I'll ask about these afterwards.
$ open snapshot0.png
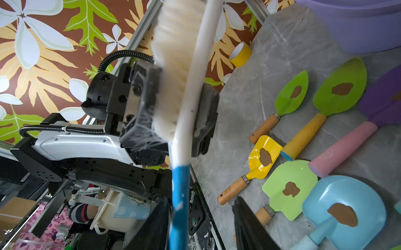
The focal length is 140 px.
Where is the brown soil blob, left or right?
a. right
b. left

a.

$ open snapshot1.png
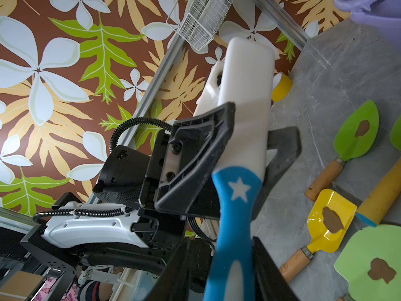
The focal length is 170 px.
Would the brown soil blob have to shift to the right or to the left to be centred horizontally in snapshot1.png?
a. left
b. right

a.

